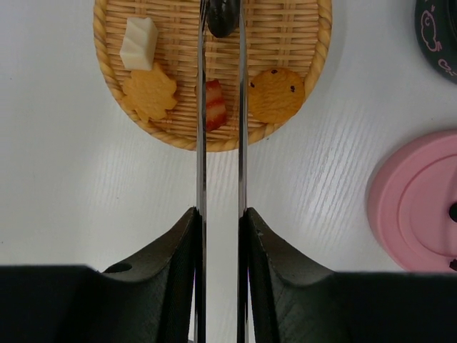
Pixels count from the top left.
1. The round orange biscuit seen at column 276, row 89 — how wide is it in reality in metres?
0.040 m
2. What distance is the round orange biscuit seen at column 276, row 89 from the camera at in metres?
0.202 m
